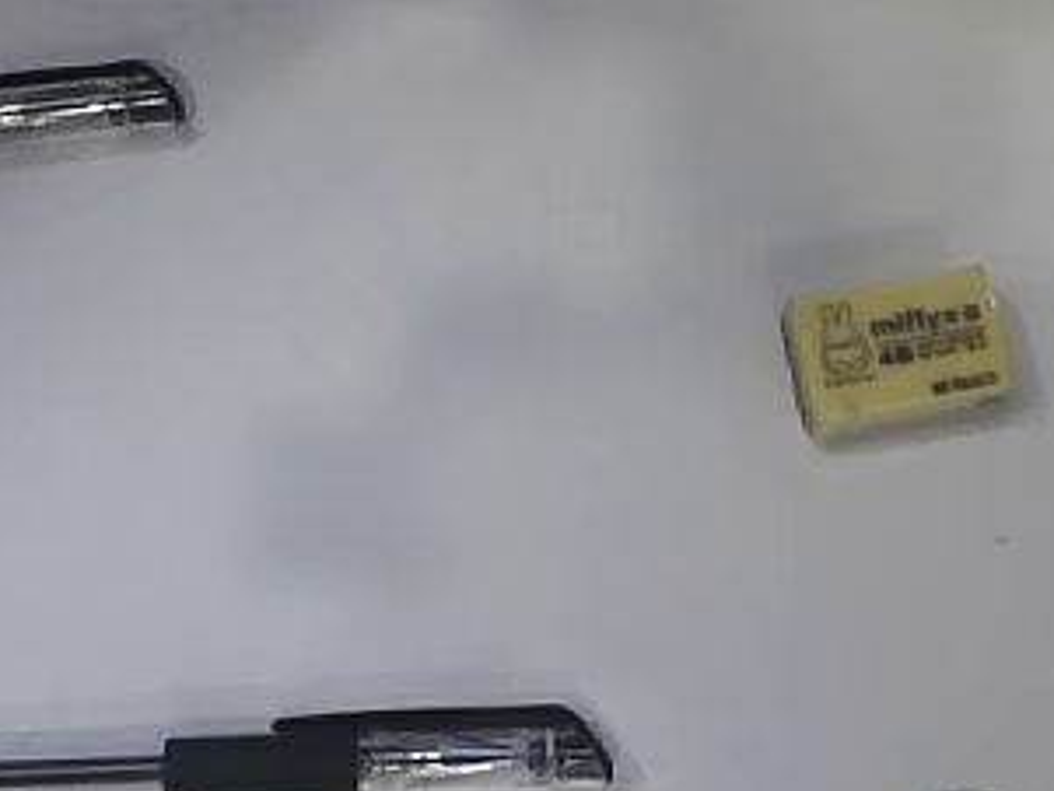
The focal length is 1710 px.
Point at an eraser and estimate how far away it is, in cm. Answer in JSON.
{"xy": [901, 348], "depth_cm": 27.2}
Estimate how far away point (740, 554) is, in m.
0.275
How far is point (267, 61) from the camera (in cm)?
30.1
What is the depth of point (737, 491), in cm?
27.8
